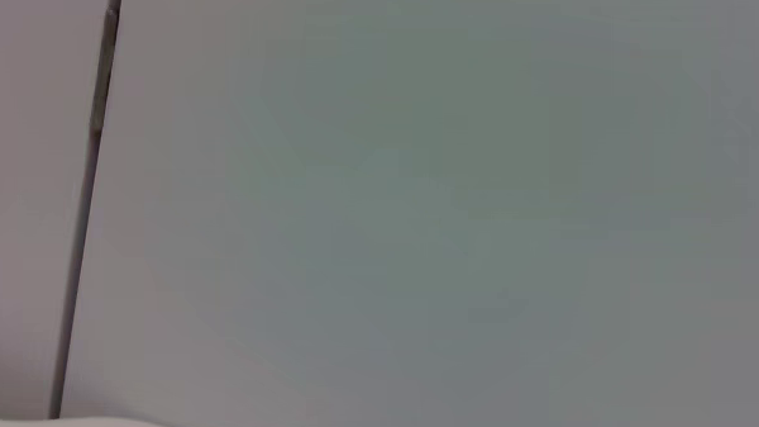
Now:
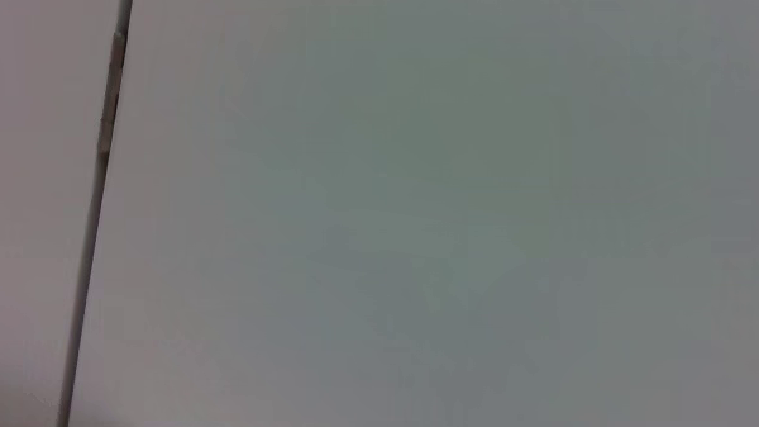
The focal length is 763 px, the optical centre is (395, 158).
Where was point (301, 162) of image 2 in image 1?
[293, 140]
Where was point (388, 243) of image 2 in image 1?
[380, 220]
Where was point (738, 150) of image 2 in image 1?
[727, 125]
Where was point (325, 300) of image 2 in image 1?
[318, 278]
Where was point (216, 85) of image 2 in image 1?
[208, 62]
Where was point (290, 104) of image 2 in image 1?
[282, 81]
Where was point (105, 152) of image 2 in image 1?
[98, 130]
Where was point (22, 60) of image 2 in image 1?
[13, 37]
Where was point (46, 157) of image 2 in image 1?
[38, 135]
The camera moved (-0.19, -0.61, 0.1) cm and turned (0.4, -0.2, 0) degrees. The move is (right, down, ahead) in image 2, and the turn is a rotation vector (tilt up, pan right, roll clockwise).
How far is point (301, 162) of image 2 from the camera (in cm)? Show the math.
Match in image 1: (293, 140)
Lens distortion: small
With the camera's turn undone = (293, 140) rotated by (-0.4, 0.2, 0) degrees = (296, 145)
Shift in y = 145 - 162 = -17 px
Pixels from centre = 145 - 158 = -13 px
Depth = (focal length * move down - pixels from centre * move ahead) / shift = (763 * (-0.61) - (-13) * 0.1) / (-17) = (-465.43 - (-1.3)) / (-17) = -464.13 / (-17) = 27.3 cm
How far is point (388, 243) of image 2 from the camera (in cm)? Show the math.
Match in image 1: (380, 220)
Lens distortion: small
With the camera's turn undone = (380, 220) rotated by (-0.4, 0.2, 0) degrees = (383, 225)
Shift in y = 225 - 243 = -18 px
Pixels from centre = 225 - 158 = 67 px
Depth = (focal length * move down - pixels from centre * move ahead) / shift = (763 * (-0.61) - 67 * 0.1) / (-18) = (-465.43 - 6.7) / (-18) = -472.13 / (-18) = 26.2 cm
